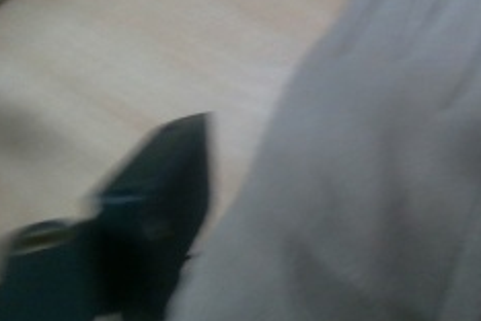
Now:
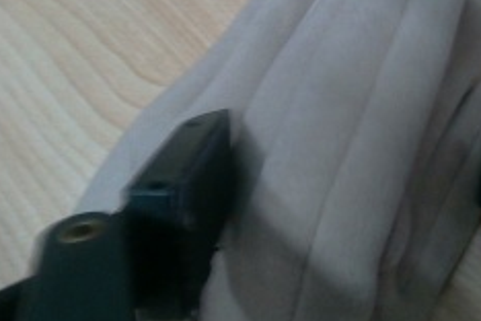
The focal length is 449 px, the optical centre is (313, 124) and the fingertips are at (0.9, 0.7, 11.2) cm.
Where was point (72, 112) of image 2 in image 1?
[197, 95]
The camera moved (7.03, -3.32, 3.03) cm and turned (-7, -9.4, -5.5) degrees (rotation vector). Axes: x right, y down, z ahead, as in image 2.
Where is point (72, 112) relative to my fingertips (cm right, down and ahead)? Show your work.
Match in image 1: (197, 95)
Lens distortion: small
Corrected for the turn = (197, 95) rotated by (7, 9.4, 5.5) degrees = (278, 33)
Disparity in x = 278 − 72 = 206 px
Pixels from centre = 278 − 313 = -35 px
Depth = (focal length × move right − pixels from centre × move ahead) ÷ disparity = (449 × 7.03 − (-35) × 3.03) ÷ 206 = (3156.47 − (-106.05)) ÷ 206 = 3262.52 ÷ 206 = 15.8 cm
Right of the camera = (x − centre x) × depth ÷ focal length = (72 − 313) × 15.8 ÷ 449 = -8.5 cm
Down from the camera = (y − centre y) × depth ÷ focal length = (112 − 124) × 15.8 ÷ 449 = -0.4 cm
From the fingertips = (right, down, depth) − fingertips = (-8.5, -0.4, 15.8) − (0.9, 0.7, 11.2) = (-9.4, -1.1, 4.6) cm
Between the fingers? no
